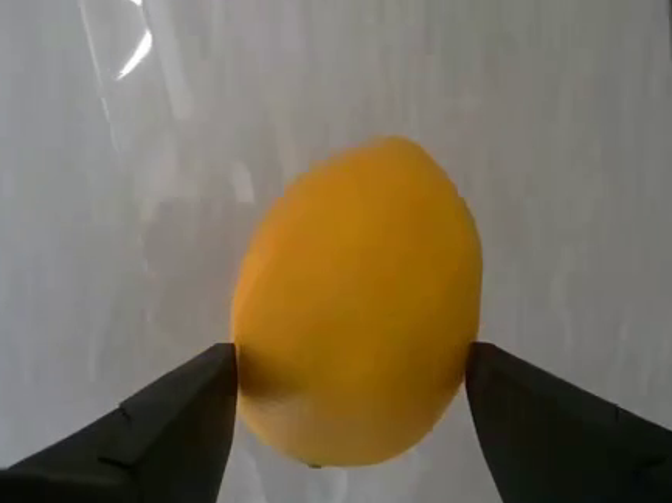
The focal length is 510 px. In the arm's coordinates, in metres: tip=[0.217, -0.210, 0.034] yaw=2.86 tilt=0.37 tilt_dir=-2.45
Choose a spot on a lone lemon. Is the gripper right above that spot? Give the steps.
Lone lemon: pixel (359, 322)
Where the gripper would land: (358, 370)
Error right in the image ≈ -0.002 m
Error up in the image ≈ 0.011 m
Image right, in the arm's axes = (cos(yaw), sin(yaw)) = (cos(2.86), sin(2.86)) = (-0.961, 0.278)
Image up, in the arm's axes = (-sin(yaw), cos(yaw)) = (-0.278, -0.961)
Move = error right × image right + error up × image up = -0.002 × (-0.961, 0.278) + 0.011 × (-0.278, -0.961) = (-0.001, -0.011) m
New position = tip + move = (0.217, -0.210) + (-0.001, -0.011) = (0.216, -0.221) m
Distance to move = √((-0.001)² + (-0.011)²) = 0.011 m
Lined up (within 0.02 m)? 0.011 < 0.02, so yes
